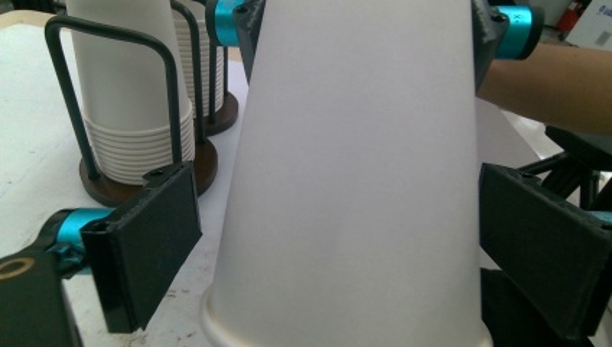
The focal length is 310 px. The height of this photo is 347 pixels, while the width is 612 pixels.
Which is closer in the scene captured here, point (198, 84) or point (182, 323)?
point (182, 323)

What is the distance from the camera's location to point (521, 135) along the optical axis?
194.7 cm

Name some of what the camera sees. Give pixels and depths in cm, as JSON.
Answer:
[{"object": "cup", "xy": [354, 180], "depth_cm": 6.2}]

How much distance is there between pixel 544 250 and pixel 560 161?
4.940ft

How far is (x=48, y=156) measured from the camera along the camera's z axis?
0.864ft

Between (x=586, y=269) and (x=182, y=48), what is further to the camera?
(x=182, y=48)

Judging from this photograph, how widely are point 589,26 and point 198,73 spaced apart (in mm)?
4729

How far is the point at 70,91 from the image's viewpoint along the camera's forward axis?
0.647ft

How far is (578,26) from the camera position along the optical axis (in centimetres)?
350.6

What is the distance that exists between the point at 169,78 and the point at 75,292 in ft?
0.458

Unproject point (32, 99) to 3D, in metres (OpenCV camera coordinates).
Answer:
(-0.281, -0.077, 0.319)

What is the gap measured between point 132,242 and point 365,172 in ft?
0.156

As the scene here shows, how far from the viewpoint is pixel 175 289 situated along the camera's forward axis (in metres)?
0.197

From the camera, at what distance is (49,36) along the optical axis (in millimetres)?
173

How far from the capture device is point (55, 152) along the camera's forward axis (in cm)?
26.9

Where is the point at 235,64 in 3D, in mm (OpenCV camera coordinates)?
(-106, -165, 472)

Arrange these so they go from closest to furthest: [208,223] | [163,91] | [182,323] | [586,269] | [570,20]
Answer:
[586,269] → [182,323] → [163,91] → [208,223] → [570,20]

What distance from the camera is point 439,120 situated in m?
0.064
